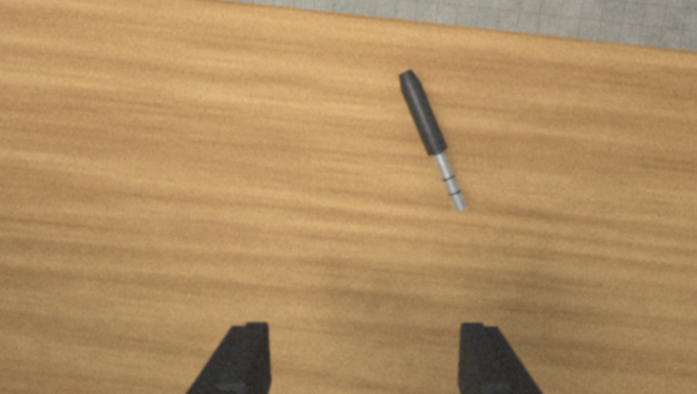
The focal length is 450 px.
Give me the depth of the spot at x=554, y=239.
1) 0.464 m 2) 1.009 m 3) 0.213 m
Answer:
3) 0.213 m
What's the 3D distance the spot at x=284, y=49 to the plug at x=430, y=135?
1) 0.035 m 2) 0.078 m 3) 0.016 m
Answer:
2) 0.078 m
How far is the spot at x=633, y=220 from me, looking through this camera?
1) 0.026 m 2) 0.105 m 3) 0.052 m 4) 0.210 m
Answer:
4) 0.210 m
Measure how far the spot at x=623, y=322 and the spot at x=554, y=239 are from each other.
1) 0.055 m 2) 0.086 m
Answer:
1) 0.055 m
Can you tell how far the plug at x=430, y=135 is from the camera?
1) 0.021 m 2) 0.093 m 3) 0.044 m 4) 0.197 m
Answer:
4) 0.197 m
